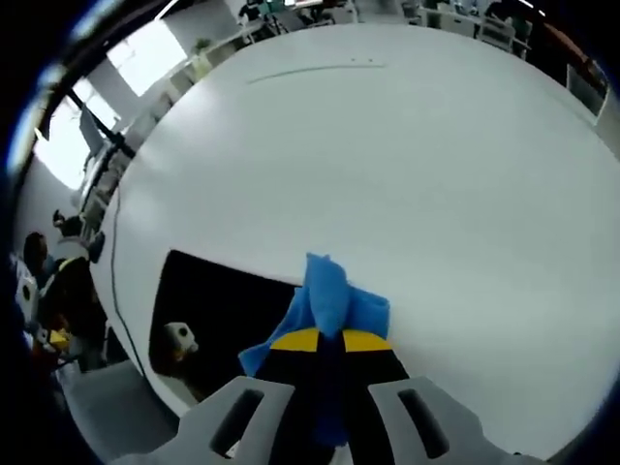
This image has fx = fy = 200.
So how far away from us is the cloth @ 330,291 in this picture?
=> Approximately 4.4 inches.
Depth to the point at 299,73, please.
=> Approximately 11.6 inches.
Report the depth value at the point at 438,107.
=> Approximately 7.4 inches.
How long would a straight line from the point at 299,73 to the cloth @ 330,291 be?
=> Approximately 15.4 inches.
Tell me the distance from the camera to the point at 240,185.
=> Approximately 8.0 inches.
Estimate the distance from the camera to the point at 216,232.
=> Approximately 7.4 inches.
